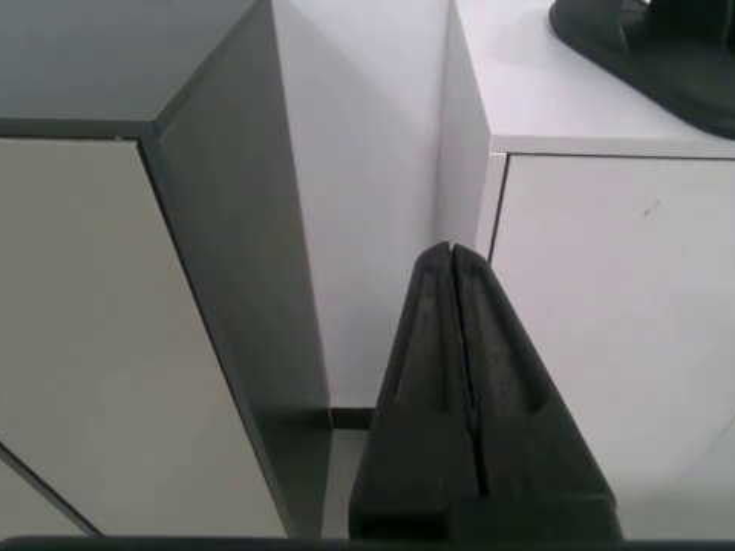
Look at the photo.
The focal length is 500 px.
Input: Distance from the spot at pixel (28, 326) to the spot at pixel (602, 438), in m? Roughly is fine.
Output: 0.41
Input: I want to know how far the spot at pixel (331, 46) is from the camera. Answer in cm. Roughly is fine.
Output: 44
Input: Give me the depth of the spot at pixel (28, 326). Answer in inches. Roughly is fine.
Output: 13
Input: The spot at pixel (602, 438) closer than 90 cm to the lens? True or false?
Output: true
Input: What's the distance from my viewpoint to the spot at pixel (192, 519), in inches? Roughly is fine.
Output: 21
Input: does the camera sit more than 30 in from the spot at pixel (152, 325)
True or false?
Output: false
